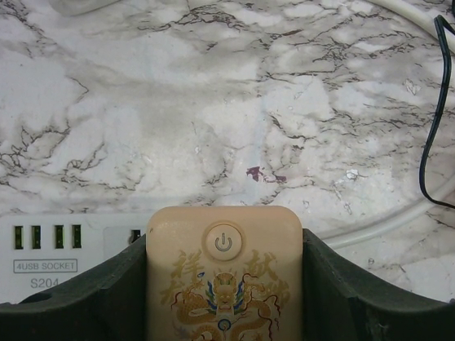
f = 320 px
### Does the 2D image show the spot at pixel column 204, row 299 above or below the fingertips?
In the 2D image, the spot at pixel column 204, row 299 is below the fingertips.

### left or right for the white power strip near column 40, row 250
To grasp the white power strip near column 40, row 250, the jaws have to slide left.

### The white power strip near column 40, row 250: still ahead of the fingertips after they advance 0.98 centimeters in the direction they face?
yes

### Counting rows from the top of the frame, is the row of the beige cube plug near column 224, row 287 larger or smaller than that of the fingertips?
The row number is larger for the beige cube plug near column 224, row 287.

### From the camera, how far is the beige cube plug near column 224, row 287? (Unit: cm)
Seen from the camera, the beige cube plug near column 224, row 287 lies at a depth of 11.1 centimeters.

